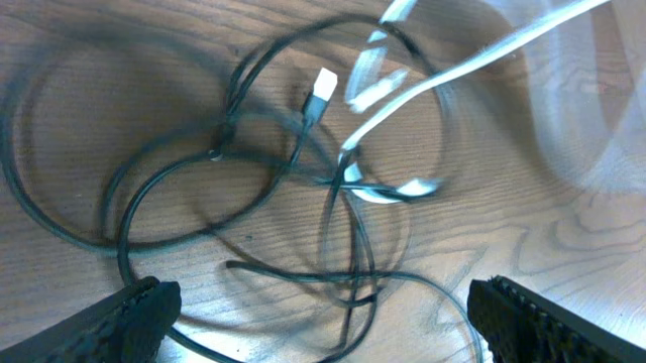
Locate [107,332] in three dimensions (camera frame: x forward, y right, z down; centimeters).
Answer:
(7.1, -4.8, 3.3)

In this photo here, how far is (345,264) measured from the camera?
0.25m

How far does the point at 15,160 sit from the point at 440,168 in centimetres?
31.2

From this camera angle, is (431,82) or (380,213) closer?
(380,213)

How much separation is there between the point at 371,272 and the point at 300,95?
15.0 centimetres

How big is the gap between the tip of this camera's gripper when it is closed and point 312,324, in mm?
146

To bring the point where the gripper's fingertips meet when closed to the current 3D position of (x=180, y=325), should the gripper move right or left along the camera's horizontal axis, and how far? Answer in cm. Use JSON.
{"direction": "left", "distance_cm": 8.2}

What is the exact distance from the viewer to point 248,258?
212mm

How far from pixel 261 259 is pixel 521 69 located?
43.4 cm

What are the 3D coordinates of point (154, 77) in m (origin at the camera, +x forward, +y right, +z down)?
(0.201, -0.105, -0.065)

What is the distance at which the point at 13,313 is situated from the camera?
151 millimetres

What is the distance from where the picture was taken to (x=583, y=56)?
0.57 meters

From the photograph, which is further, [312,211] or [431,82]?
[431,82]

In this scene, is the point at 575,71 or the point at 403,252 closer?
the point at 403,252

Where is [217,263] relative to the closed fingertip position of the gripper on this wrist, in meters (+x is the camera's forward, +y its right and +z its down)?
(0.106, -0.066, 0.017)

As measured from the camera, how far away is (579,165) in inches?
19.06

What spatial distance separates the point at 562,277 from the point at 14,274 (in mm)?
515

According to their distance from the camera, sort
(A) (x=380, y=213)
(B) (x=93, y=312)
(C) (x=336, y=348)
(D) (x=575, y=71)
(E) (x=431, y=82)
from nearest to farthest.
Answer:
(B) (x=93, y=312), (C) (x=336, y=348), (A) (x=380, y=213), (E) (x=431, y=82), (D) (x=575, y=71)

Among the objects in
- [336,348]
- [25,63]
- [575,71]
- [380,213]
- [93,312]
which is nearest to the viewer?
[93,312]

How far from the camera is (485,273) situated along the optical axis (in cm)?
32.9

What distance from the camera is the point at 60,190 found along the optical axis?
0.17 meters

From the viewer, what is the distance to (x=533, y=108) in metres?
0.44

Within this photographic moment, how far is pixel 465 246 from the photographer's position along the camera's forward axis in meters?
0.32

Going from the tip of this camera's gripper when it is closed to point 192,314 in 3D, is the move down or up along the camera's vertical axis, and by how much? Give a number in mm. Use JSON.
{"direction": "down", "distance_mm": 43}

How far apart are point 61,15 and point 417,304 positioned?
0.31 metres

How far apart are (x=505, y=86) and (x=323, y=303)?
358 millimetres

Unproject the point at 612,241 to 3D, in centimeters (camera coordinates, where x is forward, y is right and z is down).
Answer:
(49.7, 43.8, 9.2)
